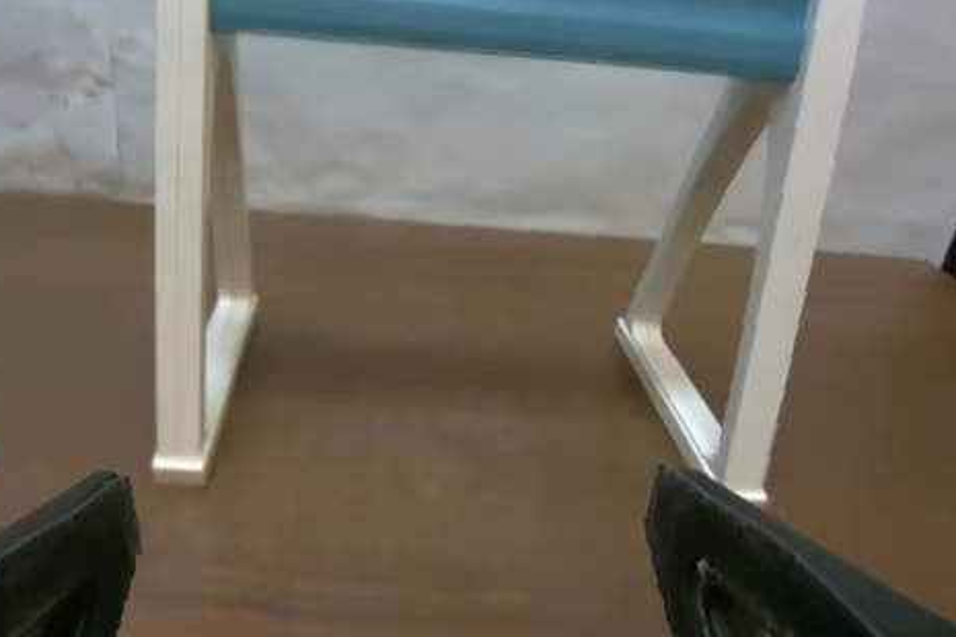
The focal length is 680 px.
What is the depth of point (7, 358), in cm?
41.1
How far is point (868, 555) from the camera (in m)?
0.333
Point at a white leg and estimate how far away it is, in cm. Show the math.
Position in the image: (806, 116)
Endpoints: (765, 194), (821, 206)
Size in pixels = sqrt((821 - 765)^2 + (206 - 194)^2) = 57 px
Actual size ≈ 2.5 cm
Distance from the camera = focal length * actual size / size in pixels = 680 * 2.5 / 57 = 29.8 cm
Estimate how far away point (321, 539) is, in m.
0.315
